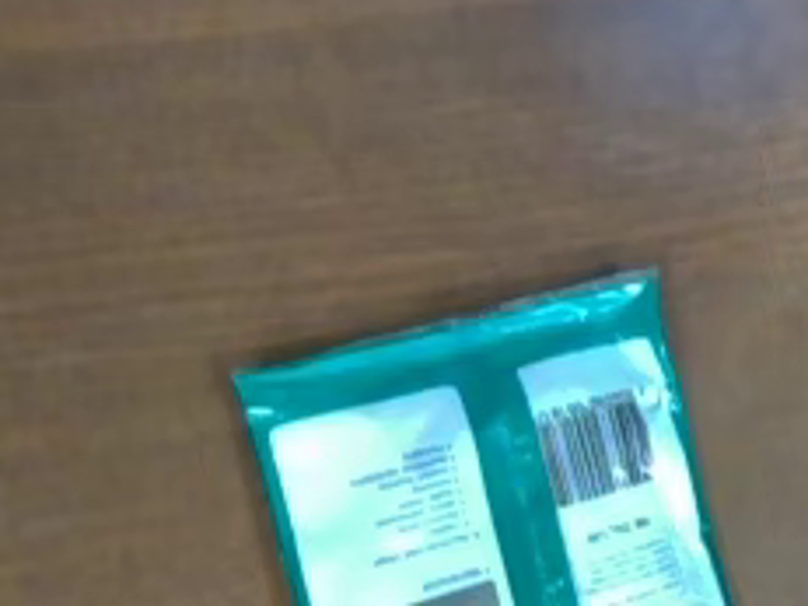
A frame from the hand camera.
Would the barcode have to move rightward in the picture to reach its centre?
no
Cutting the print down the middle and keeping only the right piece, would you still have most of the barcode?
yes
